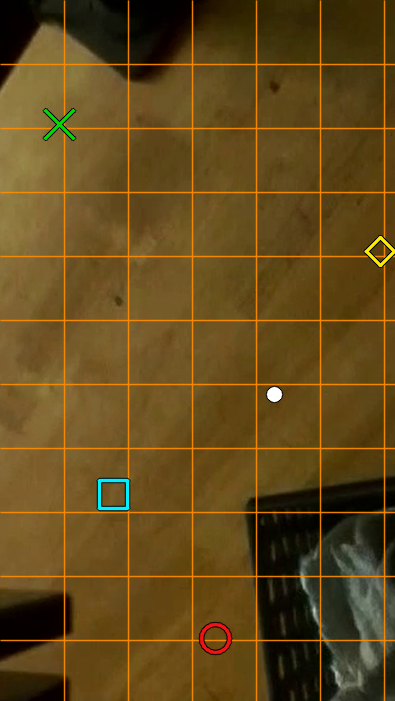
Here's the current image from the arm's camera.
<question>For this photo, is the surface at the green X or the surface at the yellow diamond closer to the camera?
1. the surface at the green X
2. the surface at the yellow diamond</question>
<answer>2</answer>
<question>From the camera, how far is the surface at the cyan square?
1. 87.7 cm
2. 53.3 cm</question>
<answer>2</answer>
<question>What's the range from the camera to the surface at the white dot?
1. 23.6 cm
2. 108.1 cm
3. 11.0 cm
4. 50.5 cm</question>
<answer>4</answer>
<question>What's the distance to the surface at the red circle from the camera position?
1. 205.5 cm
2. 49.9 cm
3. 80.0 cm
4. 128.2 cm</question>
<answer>2</answer>
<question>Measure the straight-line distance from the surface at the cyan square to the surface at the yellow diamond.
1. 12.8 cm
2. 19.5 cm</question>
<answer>2</answer>
